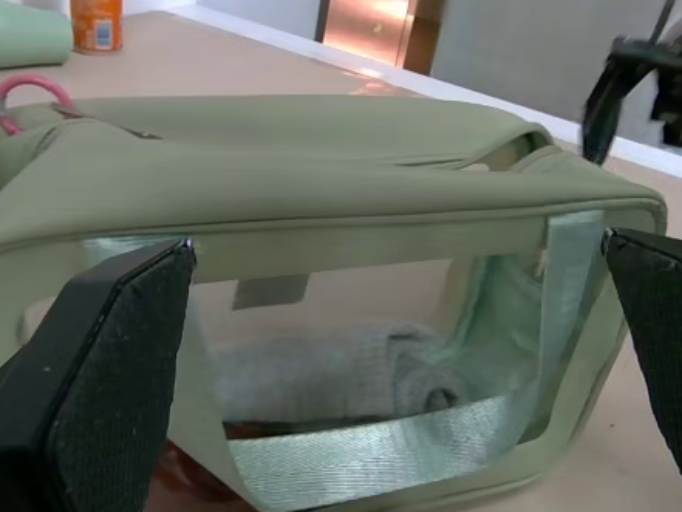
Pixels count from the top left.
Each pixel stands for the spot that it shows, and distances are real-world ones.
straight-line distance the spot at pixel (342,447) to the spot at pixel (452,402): 0.06 meters
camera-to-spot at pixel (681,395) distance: 0.08 meters
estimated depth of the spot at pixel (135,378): 0.08 meters
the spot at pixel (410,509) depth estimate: 0.26 meters
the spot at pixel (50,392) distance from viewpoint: 0.06 meters
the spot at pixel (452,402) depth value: 0.25 meters
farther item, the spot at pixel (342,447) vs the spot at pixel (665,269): The spot at pixel (342,447)
